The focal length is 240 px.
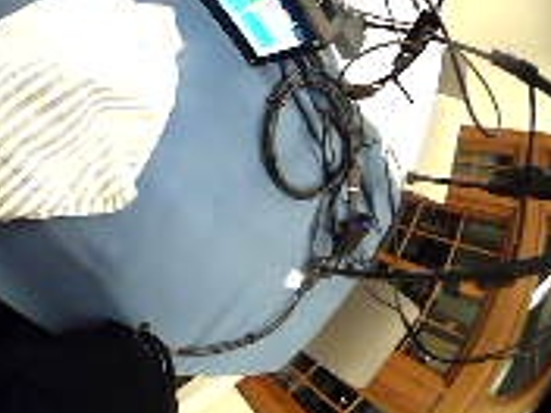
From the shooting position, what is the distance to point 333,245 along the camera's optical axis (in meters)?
0.419

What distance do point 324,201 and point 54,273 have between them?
1.190 ft

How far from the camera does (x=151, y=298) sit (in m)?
0.238

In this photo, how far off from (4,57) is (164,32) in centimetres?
14.1

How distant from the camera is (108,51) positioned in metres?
0.127

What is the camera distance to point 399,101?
0.452 m

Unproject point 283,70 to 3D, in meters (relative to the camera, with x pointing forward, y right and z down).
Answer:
(0.266, 0.018, -0.165)

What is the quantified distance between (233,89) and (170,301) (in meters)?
0.254

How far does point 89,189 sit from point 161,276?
127 millimetres

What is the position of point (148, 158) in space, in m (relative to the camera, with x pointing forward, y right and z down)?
(0.197, -0.117, -0.043)

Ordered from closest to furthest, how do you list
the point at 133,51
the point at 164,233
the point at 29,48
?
1. the point at 29,48
2. the point at 133,51
3. the point at 164,233

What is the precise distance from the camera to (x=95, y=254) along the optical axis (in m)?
0.186

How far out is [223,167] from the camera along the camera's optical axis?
250 mm

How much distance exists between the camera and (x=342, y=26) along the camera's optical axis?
294mm

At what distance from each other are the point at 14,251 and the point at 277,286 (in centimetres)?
32.9

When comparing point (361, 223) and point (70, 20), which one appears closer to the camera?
point (70, 20)

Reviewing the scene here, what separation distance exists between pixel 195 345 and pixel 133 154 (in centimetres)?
26.0

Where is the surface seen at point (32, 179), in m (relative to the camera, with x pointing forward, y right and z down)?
(0.114, -0.176, -0.009)

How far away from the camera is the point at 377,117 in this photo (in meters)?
0.431

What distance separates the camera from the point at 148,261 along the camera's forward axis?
224 mm

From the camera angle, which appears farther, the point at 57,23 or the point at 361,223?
the point at 361,223

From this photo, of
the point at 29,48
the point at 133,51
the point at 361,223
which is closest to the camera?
the point at 29,48

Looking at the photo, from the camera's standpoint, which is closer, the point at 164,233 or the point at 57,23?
the point at 57,23
